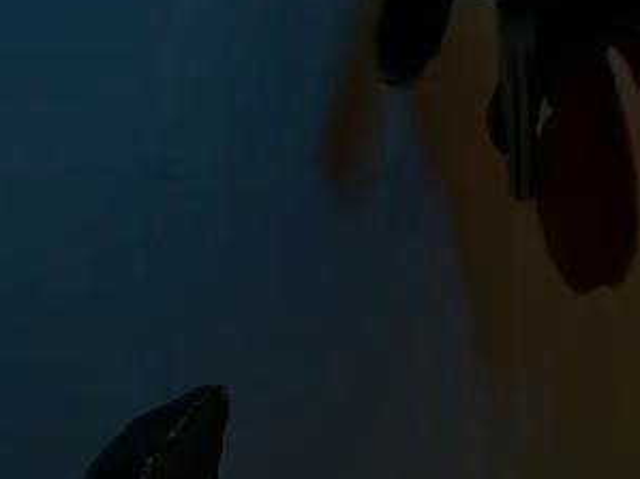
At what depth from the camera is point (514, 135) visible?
16.5cm

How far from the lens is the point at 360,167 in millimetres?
189

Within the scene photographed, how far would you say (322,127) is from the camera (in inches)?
7.24

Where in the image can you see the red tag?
[587,197]

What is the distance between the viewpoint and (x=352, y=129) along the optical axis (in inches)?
7.39

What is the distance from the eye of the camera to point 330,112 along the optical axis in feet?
0.606

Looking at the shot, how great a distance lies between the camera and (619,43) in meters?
0.147

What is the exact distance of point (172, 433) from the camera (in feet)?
0.308
